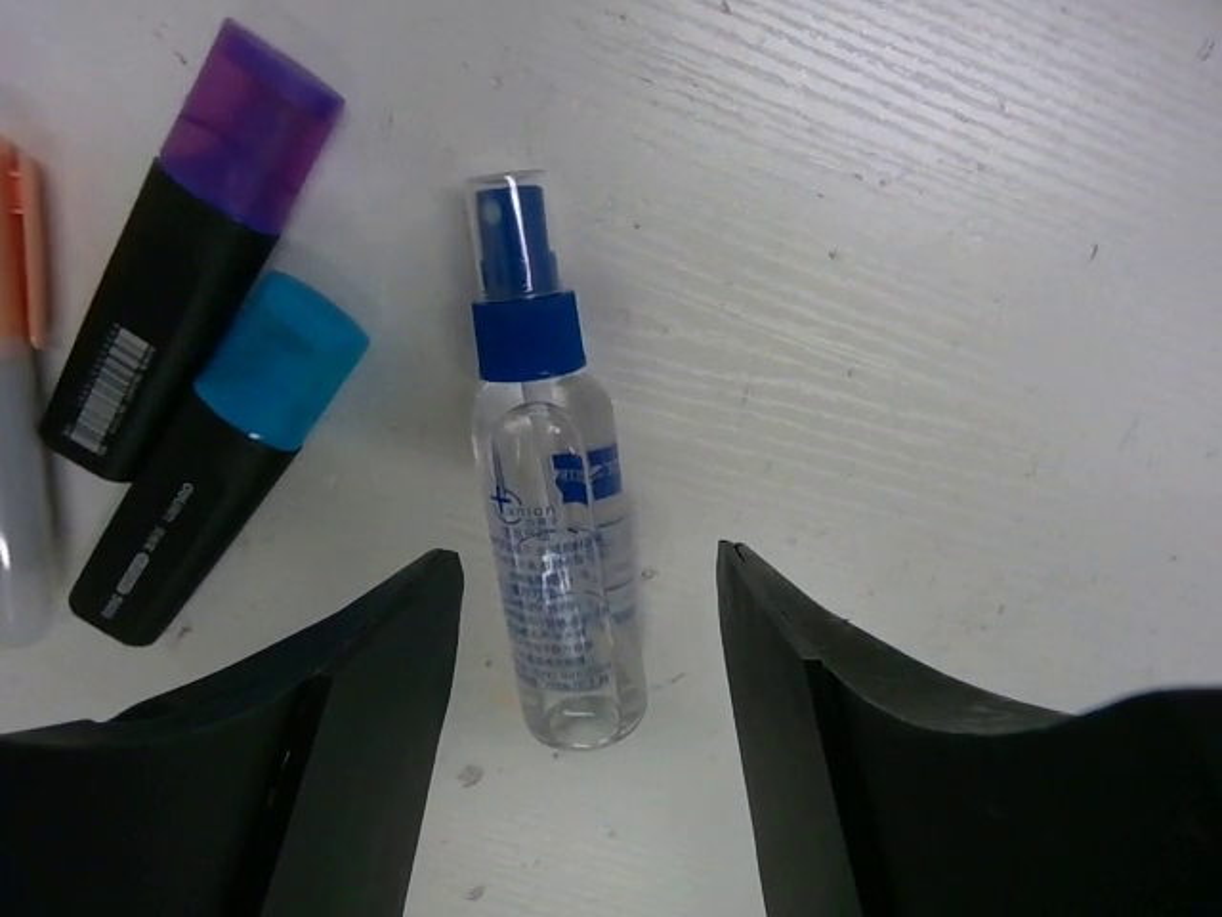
For the bottle located at x=558, y=505, the width is 3.0 cm.
The maximum extent of the bottle located at x=558, y=505 is roughly 13.2 cm.
